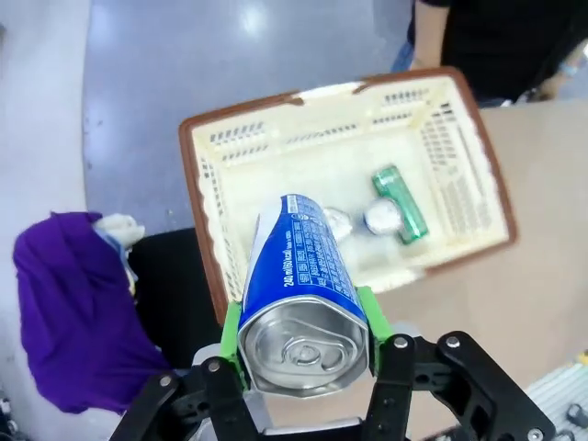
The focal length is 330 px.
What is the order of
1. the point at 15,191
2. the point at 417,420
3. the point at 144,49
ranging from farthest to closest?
the point at 144,49
the point at 15,191
the point at 417,420

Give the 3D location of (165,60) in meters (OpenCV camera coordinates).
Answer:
(-0.704, -0.907, 1.582)

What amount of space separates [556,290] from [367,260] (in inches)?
17.47

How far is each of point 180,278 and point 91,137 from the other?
114.3 centimetres

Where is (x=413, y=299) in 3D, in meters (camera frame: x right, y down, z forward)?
(0.211, 0.130, 0.554)

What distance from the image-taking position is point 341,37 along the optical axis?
1554 mm

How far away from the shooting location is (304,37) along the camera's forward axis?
5.110ft

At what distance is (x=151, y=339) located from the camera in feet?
3.181

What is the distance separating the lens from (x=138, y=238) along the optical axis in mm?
1102

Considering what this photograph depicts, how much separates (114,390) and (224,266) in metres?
0.688

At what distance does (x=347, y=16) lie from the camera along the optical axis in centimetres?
156.6

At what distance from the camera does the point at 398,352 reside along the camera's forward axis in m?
0.101

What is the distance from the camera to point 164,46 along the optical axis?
159.2 centimetres

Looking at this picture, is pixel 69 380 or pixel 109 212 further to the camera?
pixel 109 212

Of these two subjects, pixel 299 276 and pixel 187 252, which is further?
pixel 187 252

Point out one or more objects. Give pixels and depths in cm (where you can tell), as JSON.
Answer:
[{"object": "Shopping basket", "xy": [211, 151]}, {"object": "blue drink can", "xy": [299, 266], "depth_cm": 14.1}, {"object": "green can", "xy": [401, 204]}, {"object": "purple cloth", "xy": [73, 312], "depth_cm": 74.2}]

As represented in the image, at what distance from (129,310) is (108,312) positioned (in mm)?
78

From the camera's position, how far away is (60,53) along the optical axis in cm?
156.3
